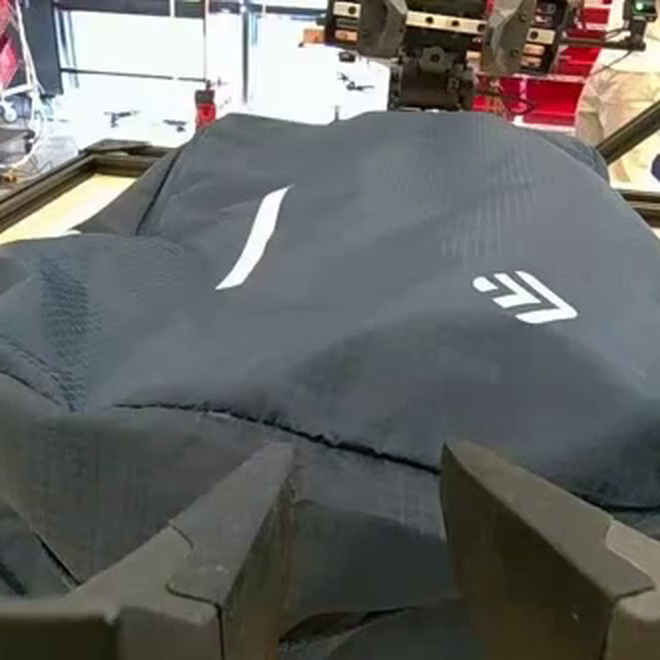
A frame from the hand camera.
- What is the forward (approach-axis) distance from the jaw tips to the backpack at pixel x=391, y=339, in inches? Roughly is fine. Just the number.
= 2
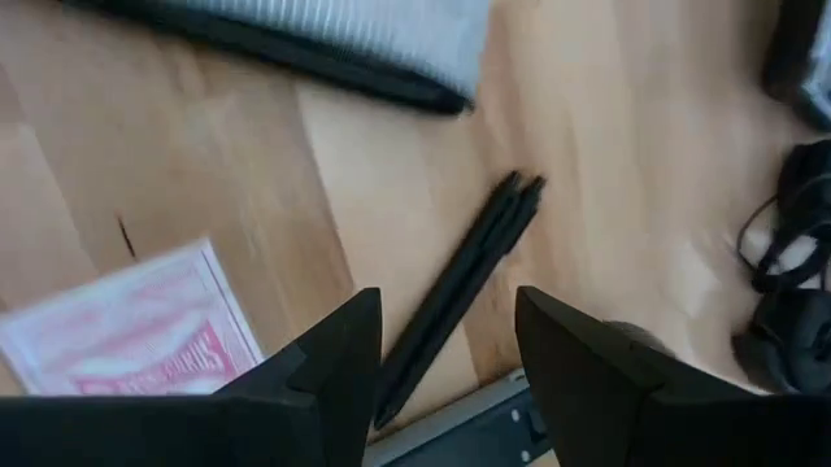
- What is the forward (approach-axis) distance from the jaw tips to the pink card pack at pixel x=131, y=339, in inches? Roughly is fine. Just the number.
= 1
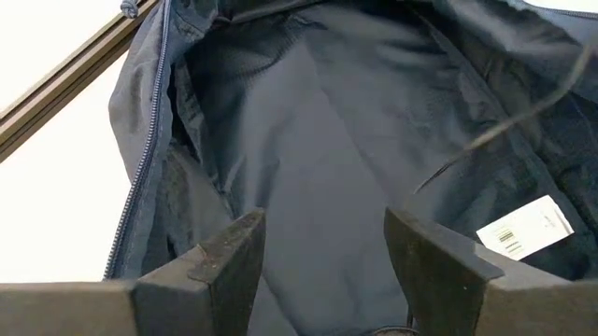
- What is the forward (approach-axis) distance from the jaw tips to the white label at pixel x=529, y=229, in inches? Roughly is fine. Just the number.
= 4
